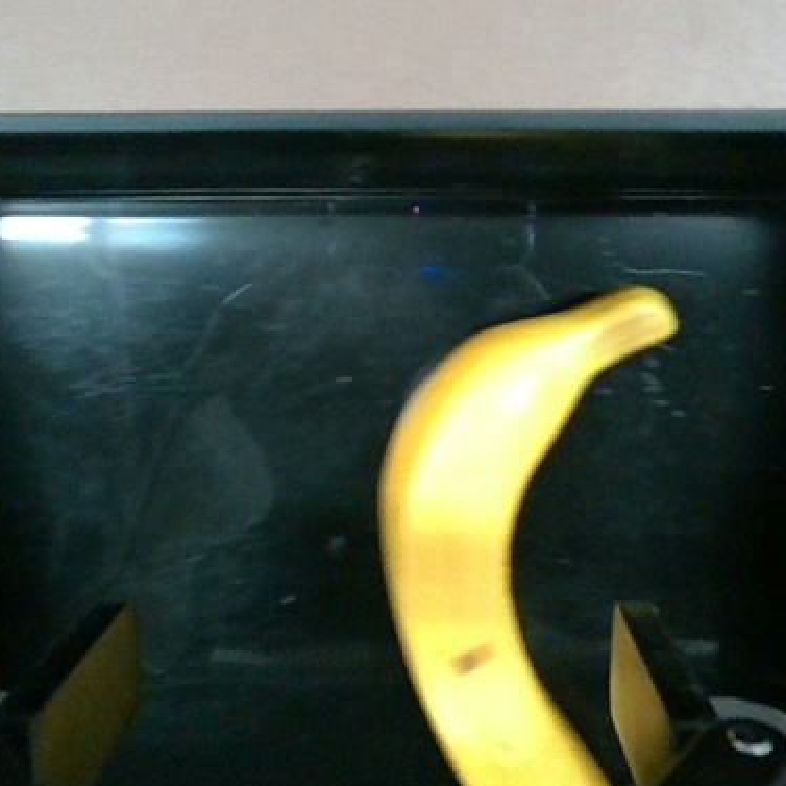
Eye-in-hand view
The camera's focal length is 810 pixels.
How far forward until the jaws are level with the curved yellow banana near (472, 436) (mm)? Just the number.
50
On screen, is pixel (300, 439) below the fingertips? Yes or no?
no
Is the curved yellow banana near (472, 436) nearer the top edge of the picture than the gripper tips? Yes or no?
yes
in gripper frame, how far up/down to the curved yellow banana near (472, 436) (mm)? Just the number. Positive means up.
33
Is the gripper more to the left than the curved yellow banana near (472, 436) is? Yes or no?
yes
